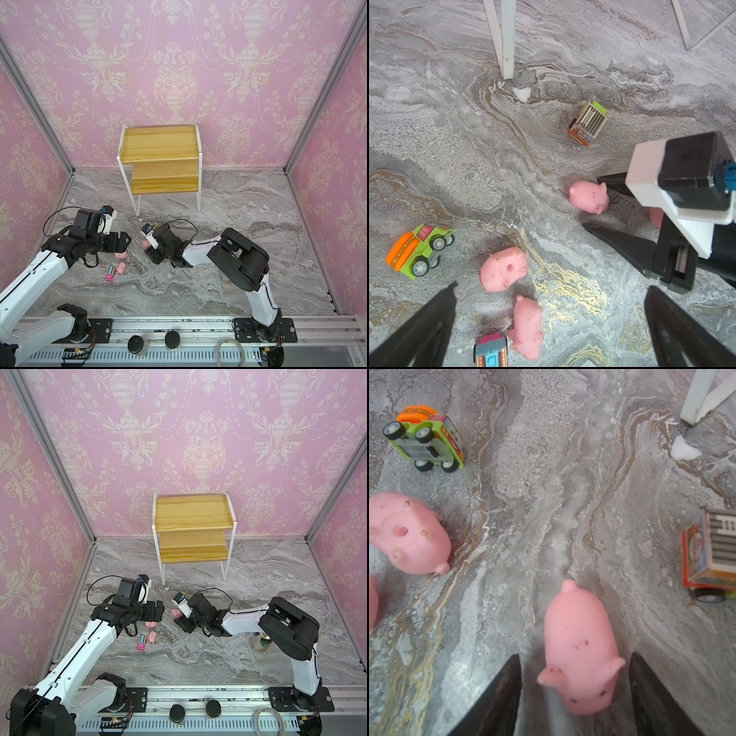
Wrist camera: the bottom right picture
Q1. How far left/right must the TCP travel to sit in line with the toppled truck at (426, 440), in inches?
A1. It comes to 3.7 in left.

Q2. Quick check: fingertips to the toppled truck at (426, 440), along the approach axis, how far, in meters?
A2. Approximately 0.084 m.

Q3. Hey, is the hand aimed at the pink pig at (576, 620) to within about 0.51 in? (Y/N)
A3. N

